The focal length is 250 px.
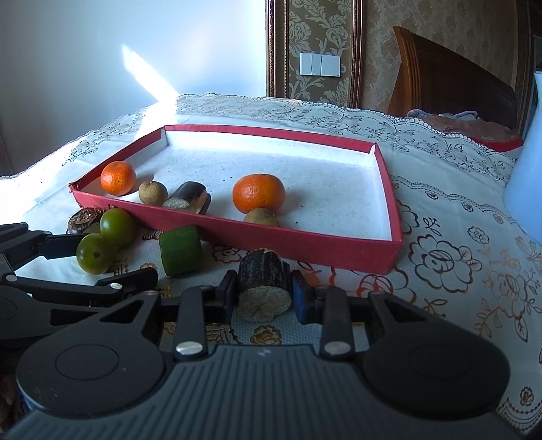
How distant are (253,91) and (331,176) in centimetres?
75.8

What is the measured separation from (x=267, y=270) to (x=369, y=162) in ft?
0.781

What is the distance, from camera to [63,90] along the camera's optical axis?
65.9cm

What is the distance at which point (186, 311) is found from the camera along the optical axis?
0.247ft

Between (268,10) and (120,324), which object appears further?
(268,10)

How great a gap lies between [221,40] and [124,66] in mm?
370

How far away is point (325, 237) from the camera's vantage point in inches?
6.23

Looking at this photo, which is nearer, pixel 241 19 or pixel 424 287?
pixel 424 287

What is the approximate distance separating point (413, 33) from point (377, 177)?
1.177m

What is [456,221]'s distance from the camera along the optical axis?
0.705 ft

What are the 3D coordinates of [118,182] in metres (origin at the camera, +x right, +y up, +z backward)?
(-0.159, 0.035, -0.242)

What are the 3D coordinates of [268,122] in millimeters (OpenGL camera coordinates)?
(10, 171, -448)

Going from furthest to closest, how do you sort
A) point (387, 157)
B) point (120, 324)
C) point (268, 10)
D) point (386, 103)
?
point (386, 103)
point (268, 10)
point (387, 157)
point (120, 324)

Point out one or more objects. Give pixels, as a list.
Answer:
- lace tablecloth [457, 257]

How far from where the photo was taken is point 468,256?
0.571 ft

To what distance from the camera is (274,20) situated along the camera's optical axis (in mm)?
686

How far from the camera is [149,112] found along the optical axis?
0.588m

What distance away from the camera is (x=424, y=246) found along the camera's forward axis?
19.0 cm
